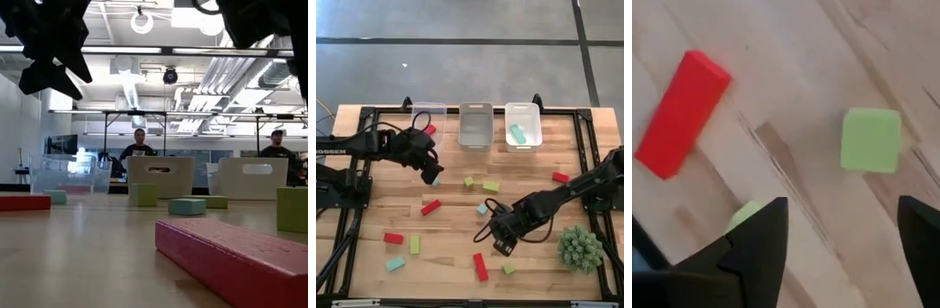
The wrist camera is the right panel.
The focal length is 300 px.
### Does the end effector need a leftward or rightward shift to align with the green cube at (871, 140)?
right

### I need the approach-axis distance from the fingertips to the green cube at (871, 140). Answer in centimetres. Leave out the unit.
5.3

